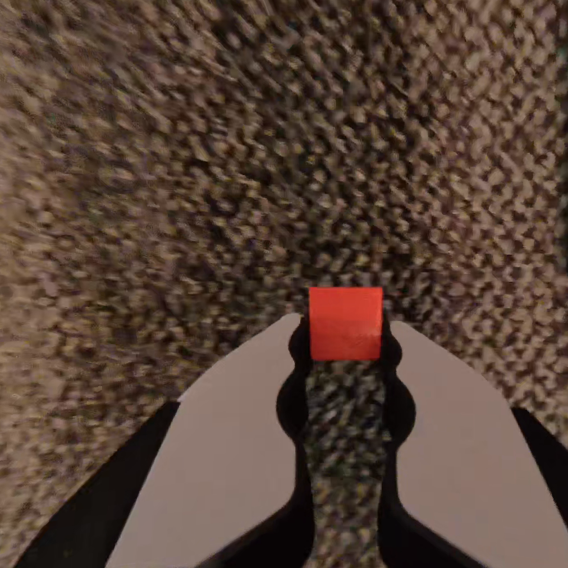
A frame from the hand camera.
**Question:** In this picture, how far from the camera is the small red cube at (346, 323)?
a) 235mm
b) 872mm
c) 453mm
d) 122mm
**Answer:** d) 122mm

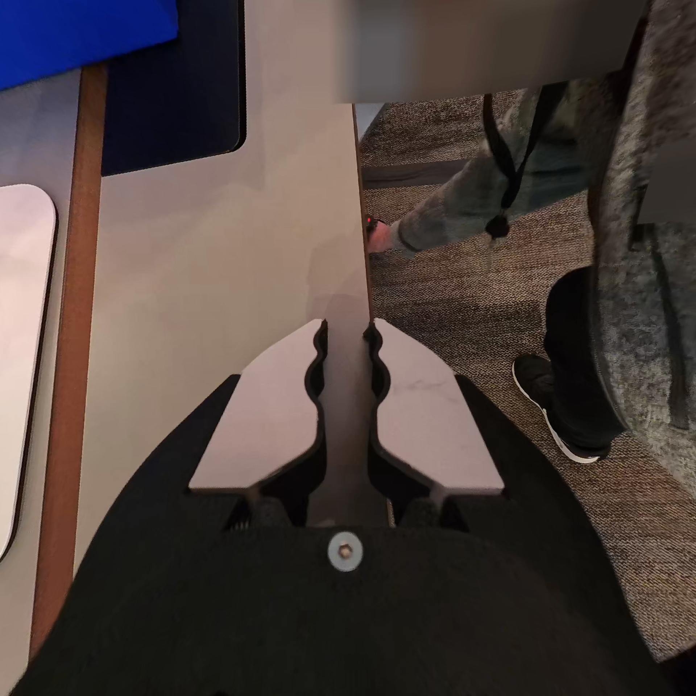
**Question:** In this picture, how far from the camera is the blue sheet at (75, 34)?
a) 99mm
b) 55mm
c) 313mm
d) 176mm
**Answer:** d) 176mm

